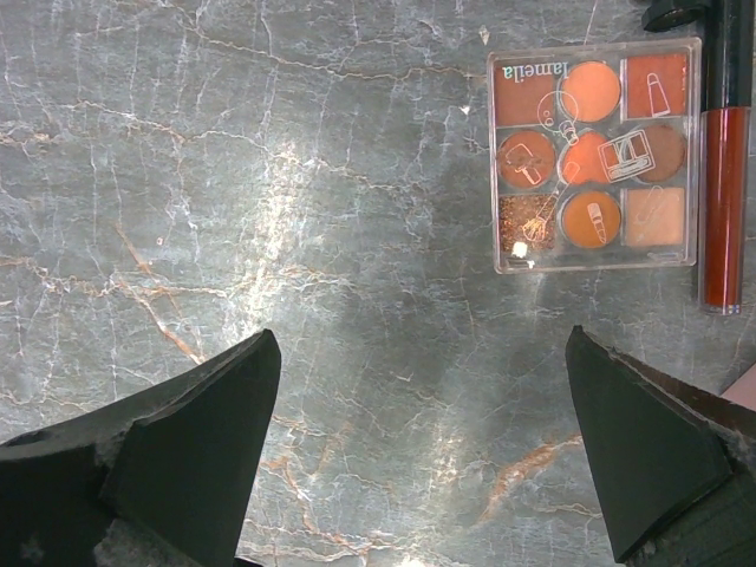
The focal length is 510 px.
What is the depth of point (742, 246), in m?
0.164
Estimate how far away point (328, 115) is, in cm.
17.5
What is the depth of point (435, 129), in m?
0.174
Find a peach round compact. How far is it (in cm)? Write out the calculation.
Position in the image: (594, 121)
Opposite edges: (593, 45), (601, 267)
Span in the image = sqrt((601 - 593)**2 + (267 - 45)**2) = 222 px
True span ~ 7.0 cm
Distance = focal length * true span / span in the image = 510 * 7.0 / 222 = 16.1 cm
